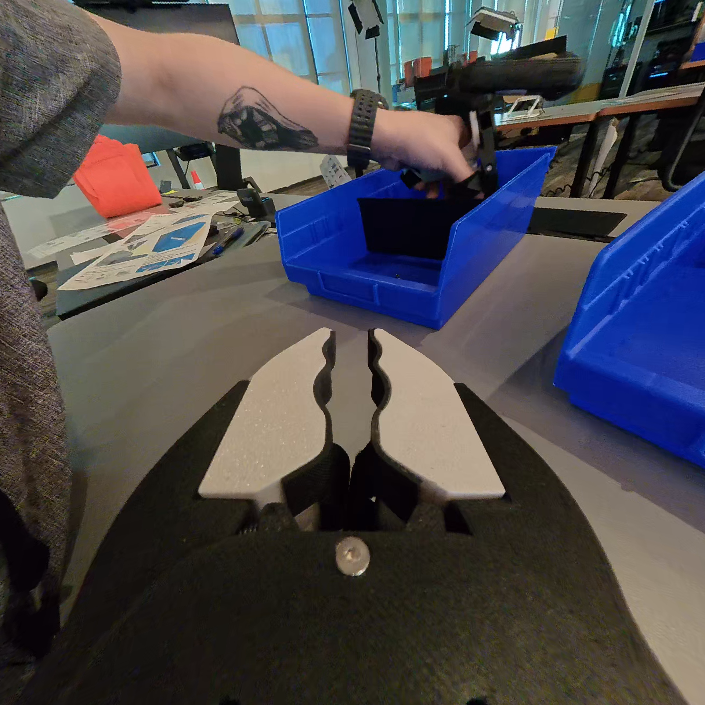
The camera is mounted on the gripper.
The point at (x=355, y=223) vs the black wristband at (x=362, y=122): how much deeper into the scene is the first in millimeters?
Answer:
I'd say 104mm.
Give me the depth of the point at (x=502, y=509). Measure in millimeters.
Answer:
About 61mm from the camera.
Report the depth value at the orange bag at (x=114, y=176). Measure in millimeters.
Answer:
1368mm, roughly.
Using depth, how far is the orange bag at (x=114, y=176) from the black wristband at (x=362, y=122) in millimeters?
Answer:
Just about 1633mm.
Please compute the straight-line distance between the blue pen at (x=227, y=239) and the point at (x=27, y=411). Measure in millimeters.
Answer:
Roughly 600mm in a straight line.
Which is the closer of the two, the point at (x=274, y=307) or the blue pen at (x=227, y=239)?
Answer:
The point at (x=274, y=307) is closer to the camera.
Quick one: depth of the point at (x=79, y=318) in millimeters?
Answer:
446mm, roughly.
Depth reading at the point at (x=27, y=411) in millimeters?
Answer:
It's roughly 157mm from the lens.
